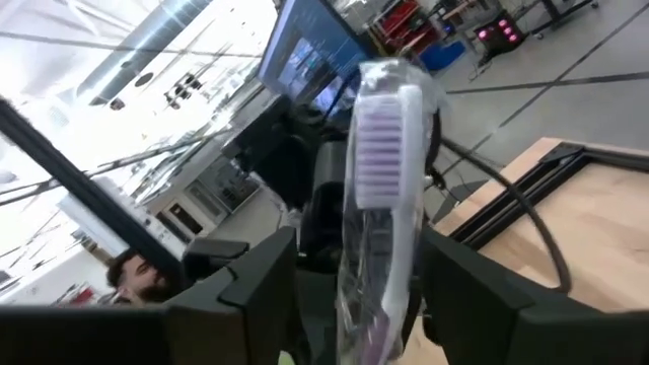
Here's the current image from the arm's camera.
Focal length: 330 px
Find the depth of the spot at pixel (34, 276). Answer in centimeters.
Depth: 409.6 cm.
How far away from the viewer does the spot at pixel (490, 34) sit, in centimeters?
Its depth is about 452.9 cm.
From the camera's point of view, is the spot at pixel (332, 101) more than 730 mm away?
Yes
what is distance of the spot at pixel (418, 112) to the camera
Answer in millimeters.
I'd estimate 80 mm.
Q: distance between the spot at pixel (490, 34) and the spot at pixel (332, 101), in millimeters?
That's roughly 4418 mm.
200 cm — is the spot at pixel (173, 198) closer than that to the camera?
No
